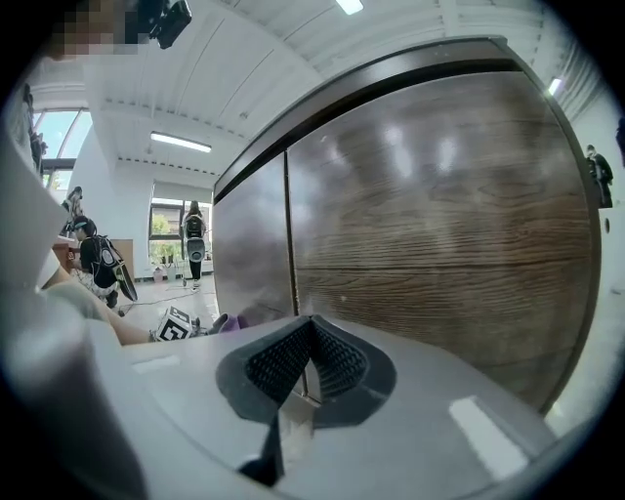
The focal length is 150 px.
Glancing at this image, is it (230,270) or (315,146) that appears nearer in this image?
(315,146)

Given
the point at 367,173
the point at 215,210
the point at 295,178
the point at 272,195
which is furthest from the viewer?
the point at 215,210

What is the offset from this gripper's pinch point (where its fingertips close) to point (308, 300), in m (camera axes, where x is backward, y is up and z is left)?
(-0.095, -0.029, 0.000)

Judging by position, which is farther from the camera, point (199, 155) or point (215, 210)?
point (199, 155)

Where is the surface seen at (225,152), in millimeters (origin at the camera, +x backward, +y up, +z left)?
(-2903, 2154, 2100)

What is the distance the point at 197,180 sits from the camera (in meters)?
3.395

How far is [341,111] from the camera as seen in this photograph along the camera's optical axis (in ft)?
0.550

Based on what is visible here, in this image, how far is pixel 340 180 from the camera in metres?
0.167

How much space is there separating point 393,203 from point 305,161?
5.43 inches

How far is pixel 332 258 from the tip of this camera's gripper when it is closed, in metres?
0.083

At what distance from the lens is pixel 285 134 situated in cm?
22.0

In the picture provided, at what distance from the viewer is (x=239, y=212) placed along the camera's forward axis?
0.319 meters

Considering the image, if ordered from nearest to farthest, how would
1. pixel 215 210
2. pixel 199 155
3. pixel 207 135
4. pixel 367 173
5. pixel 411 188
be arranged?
pixel 411 188
pixel 367 173
pixel 215 210
pixel 207 135
pixel 199 155

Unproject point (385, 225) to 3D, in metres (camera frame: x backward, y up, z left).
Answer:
(-0.138, 0.018, -0.072)

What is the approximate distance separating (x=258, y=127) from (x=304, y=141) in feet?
10.387

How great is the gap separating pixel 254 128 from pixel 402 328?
3453 millimetres

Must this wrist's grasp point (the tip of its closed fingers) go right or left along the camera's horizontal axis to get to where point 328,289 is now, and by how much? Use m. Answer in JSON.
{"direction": "right", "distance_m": 0.027}

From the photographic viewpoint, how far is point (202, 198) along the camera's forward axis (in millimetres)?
3671

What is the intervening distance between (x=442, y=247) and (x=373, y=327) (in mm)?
109

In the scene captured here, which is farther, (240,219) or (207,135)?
(207,135)

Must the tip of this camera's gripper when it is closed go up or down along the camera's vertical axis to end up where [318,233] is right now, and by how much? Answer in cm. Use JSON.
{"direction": "up", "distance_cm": 6.5}

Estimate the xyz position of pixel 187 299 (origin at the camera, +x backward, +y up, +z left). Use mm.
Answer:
(-1392, -677, 1496)

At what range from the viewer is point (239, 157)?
329mm

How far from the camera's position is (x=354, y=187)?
0.514 ft

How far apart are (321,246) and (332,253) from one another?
0.057 ft

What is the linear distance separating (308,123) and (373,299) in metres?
0.263

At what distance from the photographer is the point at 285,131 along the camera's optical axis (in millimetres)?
219
